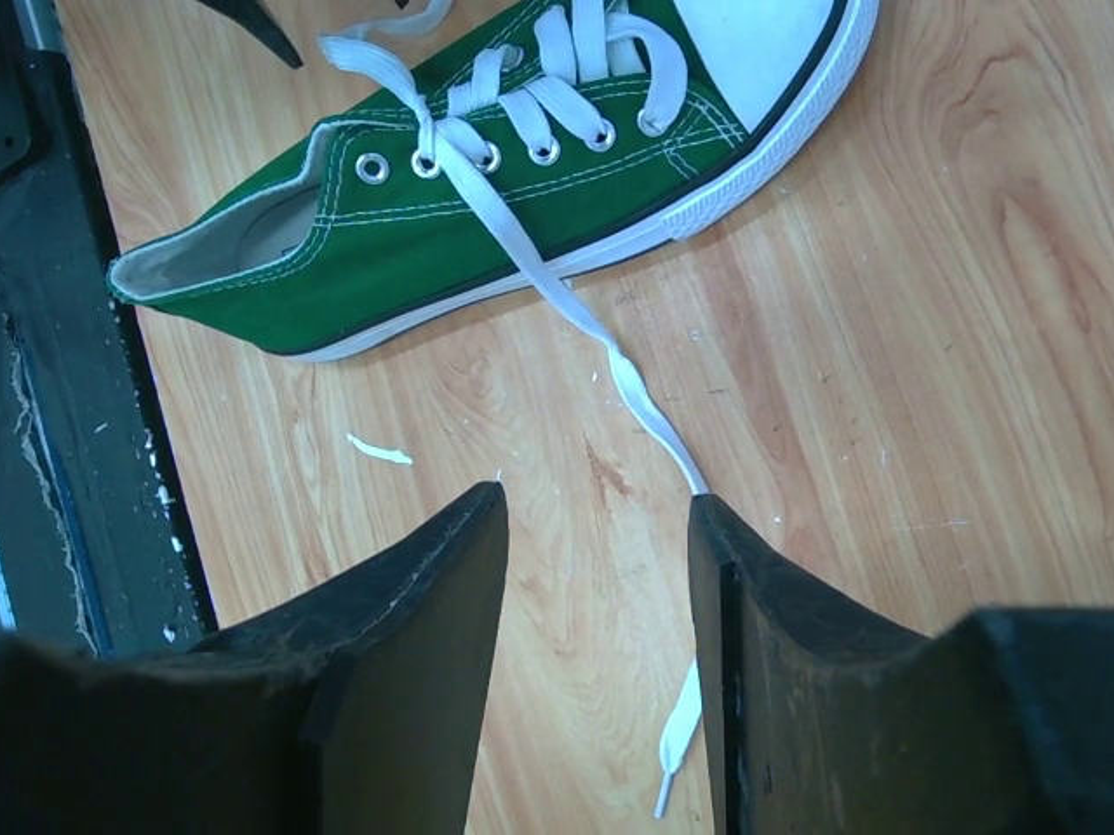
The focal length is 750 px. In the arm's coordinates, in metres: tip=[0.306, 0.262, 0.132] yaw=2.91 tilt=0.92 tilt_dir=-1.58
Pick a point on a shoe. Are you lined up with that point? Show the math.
Shoe: pixel (470, 193)
Going straight down, the gripper lands at: (707, 466)
Gap right in the picture ≈ -0.059 m
Gap up in the picture ≈ 0.086 m
Picture right, in the arm's axes = (cos(yaw), sin(yaw)) = (cos(2.91), sin(2.91)) = (-0.973, 0.230)
Picture up, in the arm's axes = (-sin(yaw), cos(yaw)) = (-0.230, -0.973)
Move = gap right × picture right + gap up × picture up = -0.059 × (-0.973, 0.230) + 0.086 × (-0.230, -0.973) = (0.038, -0.097) m
Target = tip + move = (0.306, 0.262) + (0.038, -0.097) = (0.344, 0.165) m
Length of the move = √(0.038² + (-0.097)²) = 0.104 m
Lined up (within 0.02 m)? 0.104 ≥ 0.02, so no
